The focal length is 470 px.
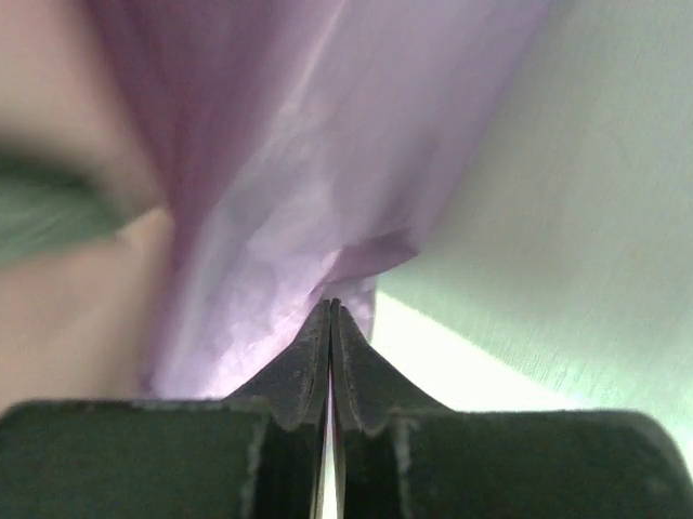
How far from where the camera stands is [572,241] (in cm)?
10.8

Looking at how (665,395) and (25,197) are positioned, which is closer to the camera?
(25,197)

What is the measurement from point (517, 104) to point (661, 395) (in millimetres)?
73

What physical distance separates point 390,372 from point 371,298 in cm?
6.6

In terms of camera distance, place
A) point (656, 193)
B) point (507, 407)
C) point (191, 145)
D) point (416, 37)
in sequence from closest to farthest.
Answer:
point (656, 193) → point (416, 37) → point (507, 407) → point (191, 145)

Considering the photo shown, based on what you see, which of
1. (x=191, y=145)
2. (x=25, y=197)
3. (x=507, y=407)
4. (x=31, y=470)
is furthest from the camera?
(x=191, y=145)

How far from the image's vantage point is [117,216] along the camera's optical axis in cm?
6.4

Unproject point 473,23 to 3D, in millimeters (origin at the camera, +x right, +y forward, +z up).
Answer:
(29, 105, 53)

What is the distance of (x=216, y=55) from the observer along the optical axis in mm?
144

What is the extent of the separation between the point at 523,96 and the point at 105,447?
0.10 m

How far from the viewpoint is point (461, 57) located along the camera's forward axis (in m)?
0.11

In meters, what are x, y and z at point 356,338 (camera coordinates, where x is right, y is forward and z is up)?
(0.002, 0.111, -0.019)

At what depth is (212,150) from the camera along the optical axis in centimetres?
16.0

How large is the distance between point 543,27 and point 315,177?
7.6 cm

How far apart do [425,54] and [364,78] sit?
0.02m

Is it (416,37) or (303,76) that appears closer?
(416,37)

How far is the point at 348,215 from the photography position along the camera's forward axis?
14.9 centimetres

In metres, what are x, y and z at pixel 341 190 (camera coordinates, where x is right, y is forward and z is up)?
(-0.002, 0.147, 0.022)

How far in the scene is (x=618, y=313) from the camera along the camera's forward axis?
0.11 metres

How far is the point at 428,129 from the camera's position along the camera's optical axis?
0.12m

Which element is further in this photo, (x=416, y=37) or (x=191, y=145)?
(x=191, y=145)

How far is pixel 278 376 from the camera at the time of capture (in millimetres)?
87

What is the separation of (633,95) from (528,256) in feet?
0.14
